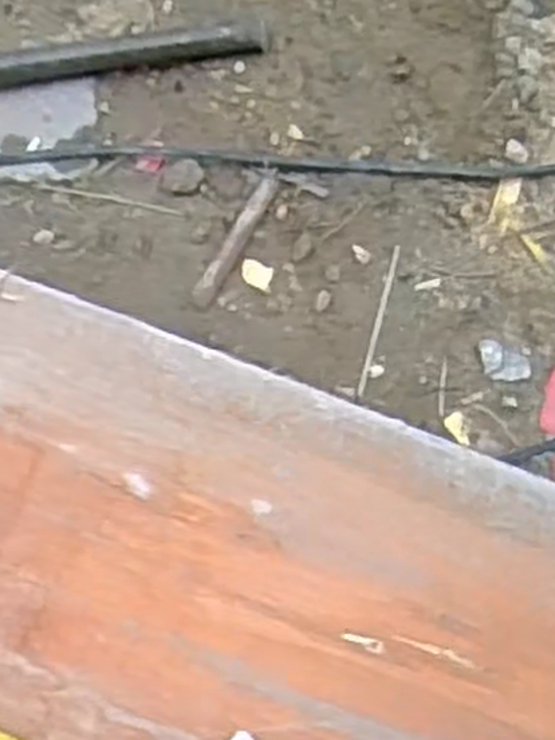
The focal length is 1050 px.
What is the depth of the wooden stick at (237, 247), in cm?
72.4
